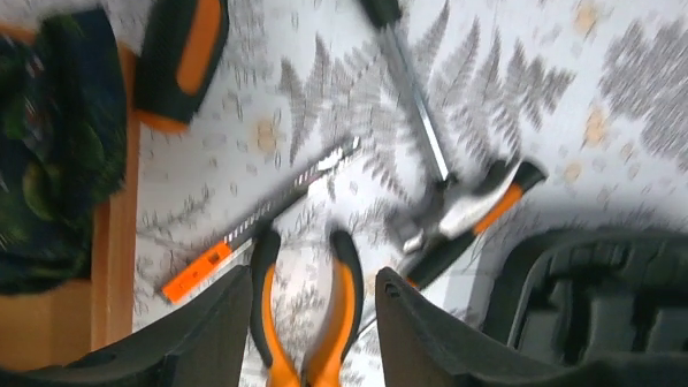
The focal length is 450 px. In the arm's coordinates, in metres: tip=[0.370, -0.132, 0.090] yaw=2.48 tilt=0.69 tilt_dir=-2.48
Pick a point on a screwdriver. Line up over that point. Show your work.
Screwdriver: at (185, 37)
Spot straight below the gripper: (281, 224)
Gap right in the image ≈ -0.040 m
Gap up in the image ≈ 0.082 m
Image right, in the arm's axes = (cos(yaw), sin(yaw)) = (cos(2.48), sin(2.48)) = (-0.789, 0.614)
Image up, in the arm's axes = (-sin(yaw), cos(yaw)) = (-0.614, -0.789)
Move = gap right * image right + gap up * image up = -0.040 * (-0.789, 0.614) + 0.082 * (-0.614, -0.789) = (-0.019, -0.089) m
Goal = tip + move = (0.370, -0.132) + (-0.019, -0.089) = (0.351, -0.221) m
Distance to move = sqrt((-0.019)^2 + (-0.089)^2) = 0.091 m
Lined up to begin with (within 0.02 m)? 0.091 >= 0.02, so no
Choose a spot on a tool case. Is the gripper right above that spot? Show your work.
Tool case: at (579, 296)
Spot straight below the gripper: (281, 224)
Gap right in the image ≈ 0.161 m
Gap up in the image ≈ -0.042 m
Image right, in the arm's axes = (cos(yaw), sin(yaw)) = (cos(2.48), sin(2.48)) = (-0.789, 0.614)
Image up, in the arm's axes = (-sin(yaw), cos(yaw)) = (-0.614, -0.789)
Move = gap right * image right + gap up * image up = 0.161 * (-0.789, 0.614) + (-0.042) * (-0.614, -0.789) = (-0.101, 0.132) m
Goal = tip + move = (0.370, -0.132) + (-0.101, 0.132) = (0.269, 0.000) m
Distance to move = sqrt((-0.101)^2 + 0.132^2) = 0.166 m
Lined up (within 0.02 m)? 0.166 >= 0.02, so no
